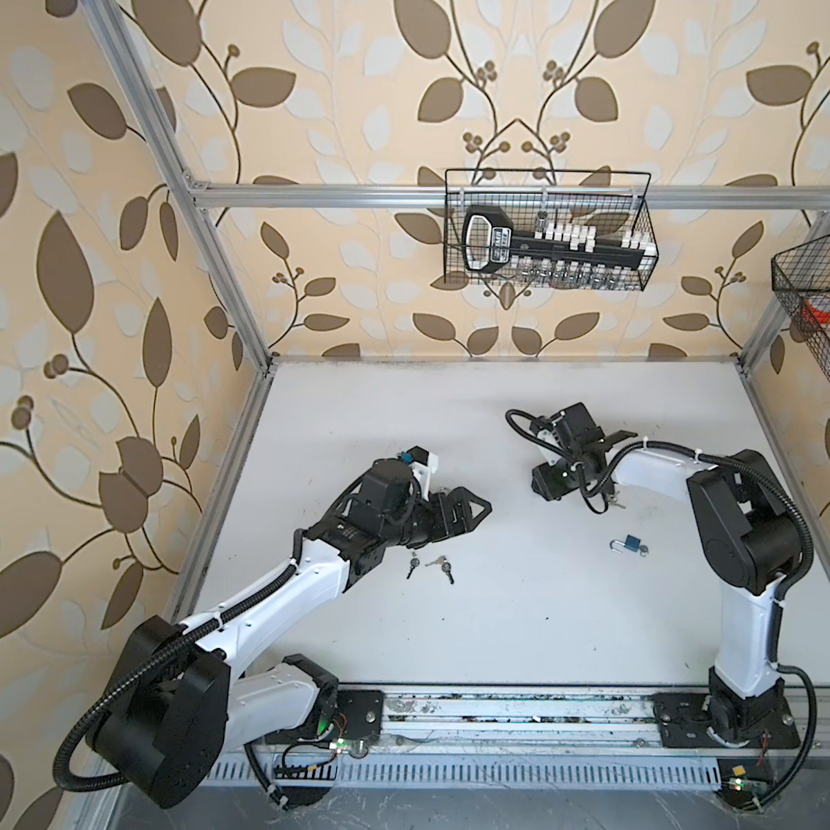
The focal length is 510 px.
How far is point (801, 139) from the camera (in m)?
0.872
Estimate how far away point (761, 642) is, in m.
0.593
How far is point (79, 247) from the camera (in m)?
0.710
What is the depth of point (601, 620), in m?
0.848
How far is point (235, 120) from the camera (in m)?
0.863
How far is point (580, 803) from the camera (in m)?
0.692
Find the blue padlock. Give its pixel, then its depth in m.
(629, 544), 0.927 m
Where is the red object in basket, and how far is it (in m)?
(819, 308), 0.900 m
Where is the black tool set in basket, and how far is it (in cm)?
(490, 241), 86.0 cm
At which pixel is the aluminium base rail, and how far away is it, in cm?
(436, 736), 74.3 cm
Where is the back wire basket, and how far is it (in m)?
(543, 229), 0.834 m
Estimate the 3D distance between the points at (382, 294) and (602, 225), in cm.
48.3
